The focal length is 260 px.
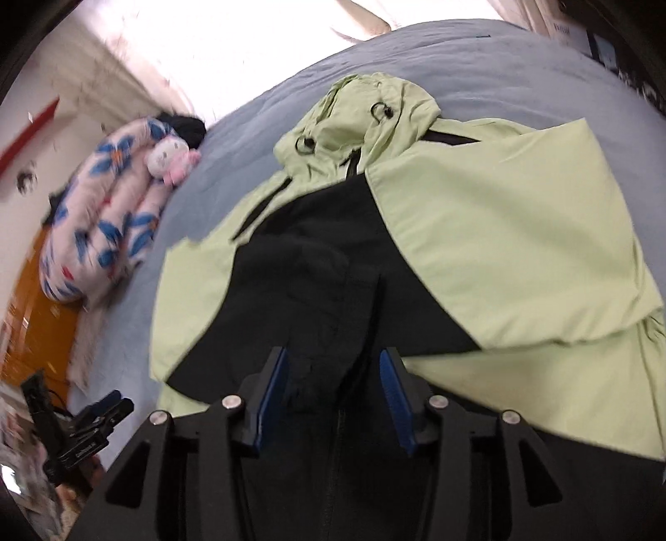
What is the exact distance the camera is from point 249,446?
6.0cm

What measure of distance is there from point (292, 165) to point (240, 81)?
39.71 inches

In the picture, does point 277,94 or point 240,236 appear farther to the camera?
point 277,94

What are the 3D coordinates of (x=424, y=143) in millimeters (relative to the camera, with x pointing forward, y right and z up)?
(234, 99, 155)

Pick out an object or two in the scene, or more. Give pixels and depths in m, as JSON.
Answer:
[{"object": "jacket", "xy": [316, 266], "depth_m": 0.212}]

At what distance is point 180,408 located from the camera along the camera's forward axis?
233mm

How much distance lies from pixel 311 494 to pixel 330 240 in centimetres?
20.5

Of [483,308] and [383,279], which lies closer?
[483,308]

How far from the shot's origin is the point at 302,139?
1.052 ft

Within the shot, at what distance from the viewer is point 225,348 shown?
235mm

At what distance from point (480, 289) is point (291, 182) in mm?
270

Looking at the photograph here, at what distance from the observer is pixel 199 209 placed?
506 mm

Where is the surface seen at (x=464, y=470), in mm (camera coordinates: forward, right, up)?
(45, 32, -46)

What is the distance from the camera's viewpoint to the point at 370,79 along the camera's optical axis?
0.319 m

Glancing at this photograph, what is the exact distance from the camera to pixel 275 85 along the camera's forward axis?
884 millimetres

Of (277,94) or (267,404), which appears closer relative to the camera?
(267,404)

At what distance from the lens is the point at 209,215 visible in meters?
0.453

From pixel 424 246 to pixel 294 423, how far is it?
6.49 inches
